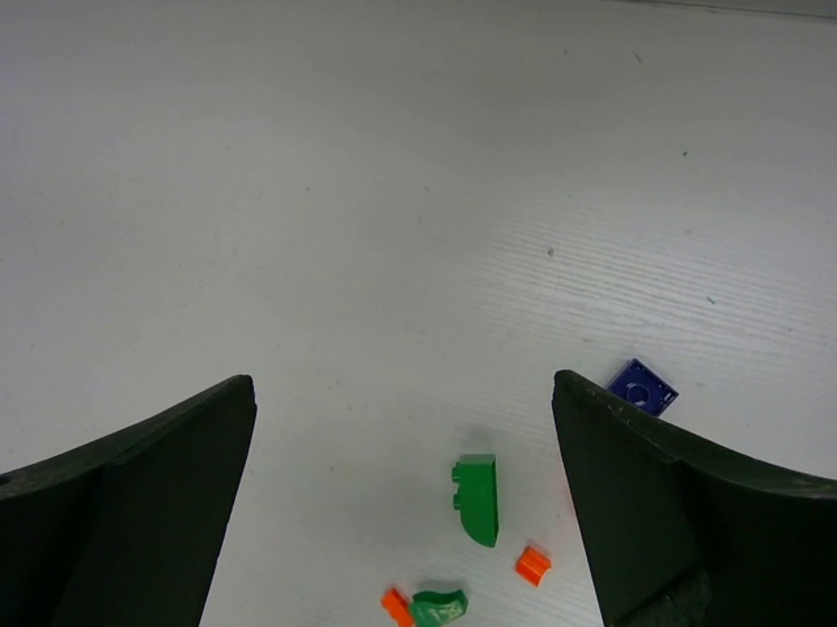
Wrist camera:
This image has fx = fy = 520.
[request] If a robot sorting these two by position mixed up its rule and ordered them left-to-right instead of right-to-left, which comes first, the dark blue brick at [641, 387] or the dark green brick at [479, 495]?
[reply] The dark green brick
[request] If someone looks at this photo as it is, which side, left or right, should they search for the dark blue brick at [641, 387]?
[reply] Right
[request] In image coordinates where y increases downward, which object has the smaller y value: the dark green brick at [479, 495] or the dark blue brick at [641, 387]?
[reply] The dark blue brick
